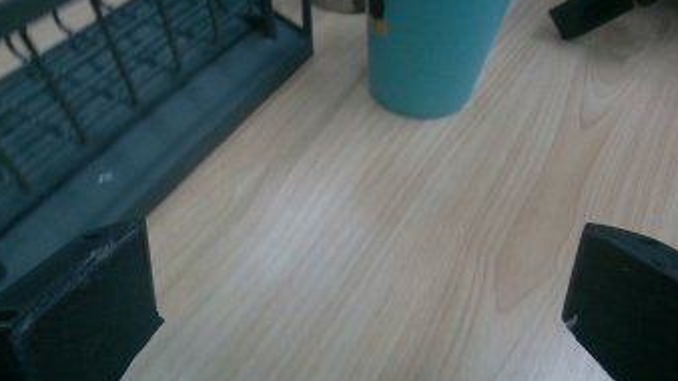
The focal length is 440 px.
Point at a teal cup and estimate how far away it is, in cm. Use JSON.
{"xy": [436, 21], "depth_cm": 19.1}
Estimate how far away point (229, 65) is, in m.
0.243
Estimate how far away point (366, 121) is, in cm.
24.1
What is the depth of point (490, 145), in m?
0.228
